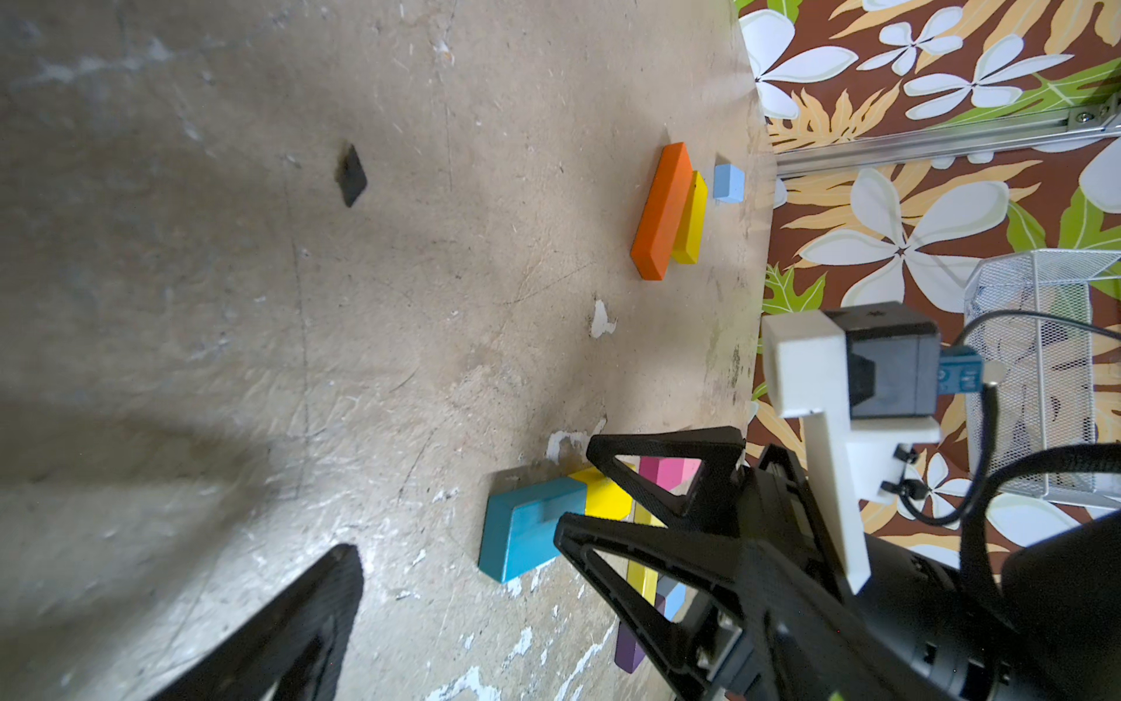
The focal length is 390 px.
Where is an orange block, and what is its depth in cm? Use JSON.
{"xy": [651, 249], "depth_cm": 24.7}
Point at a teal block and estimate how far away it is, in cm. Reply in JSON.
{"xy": [523, 512], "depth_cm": 16.5}
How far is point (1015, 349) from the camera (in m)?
0.49
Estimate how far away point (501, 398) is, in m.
0.17
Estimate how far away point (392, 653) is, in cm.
13.6
